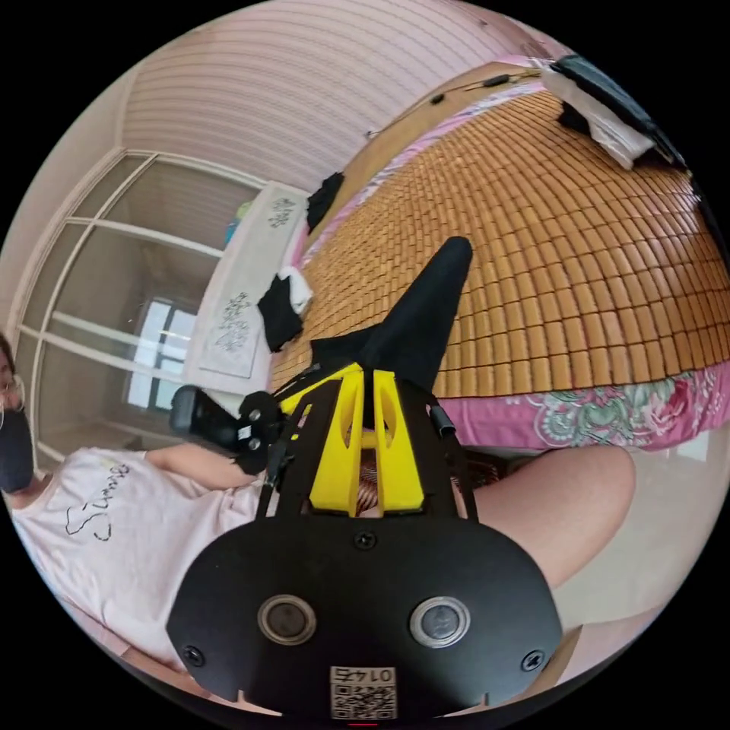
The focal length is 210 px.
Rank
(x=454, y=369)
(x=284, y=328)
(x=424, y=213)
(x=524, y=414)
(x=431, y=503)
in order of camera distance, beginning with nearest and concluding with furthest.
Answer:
(x=431, y=503) < (x=524, y=414) < (x=454, y=369) < (x=424, y=213) < (x=284, y=328)

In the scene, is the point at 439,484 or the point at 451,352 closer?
the point at 439,484

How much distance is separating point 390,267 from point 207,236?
6.452ft

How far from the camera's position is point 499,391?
0.264 m

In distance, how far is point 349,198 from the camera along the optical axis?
3.294ft

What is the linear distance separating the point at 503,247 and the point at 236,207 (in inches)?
92.13

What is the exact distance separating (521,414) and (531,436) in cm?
3.6

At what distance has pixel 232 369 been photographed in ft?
4.175

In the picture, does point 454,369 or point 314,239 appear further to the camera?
point 314,239

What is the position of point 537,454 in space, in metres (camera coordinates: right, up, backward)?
(0.258, -0.123, -0.248)

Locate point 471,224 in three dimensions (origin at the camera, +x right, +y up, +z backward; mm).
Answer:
(211, 301, -341)

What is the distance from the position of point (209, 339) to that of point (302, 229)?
1.209 meters

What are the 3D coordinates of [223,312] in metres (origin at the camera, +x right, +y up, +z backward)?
(-1.010, 0.423, -1.251)

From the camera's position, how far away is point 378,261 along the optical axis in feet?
1.940

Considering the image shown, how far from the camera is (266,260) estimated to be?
4.667ft

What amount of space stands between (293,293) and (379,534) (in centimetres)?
102.5

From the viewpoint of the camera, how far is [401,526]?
0.153 feet

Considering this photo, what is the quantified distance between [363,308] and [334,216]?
37.57 inches

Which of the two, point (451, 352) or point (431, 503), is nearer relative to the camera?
point (431, 503)

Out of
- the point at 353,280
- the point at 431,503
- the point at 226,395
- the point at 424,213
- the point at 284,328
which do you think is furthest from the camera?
the point at 226,395

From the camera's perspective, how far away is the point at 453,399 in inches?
12.70

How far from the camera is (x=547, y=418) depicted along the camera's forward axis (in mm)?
212

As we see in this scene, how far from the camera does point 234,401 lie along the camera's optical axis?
4.427ft
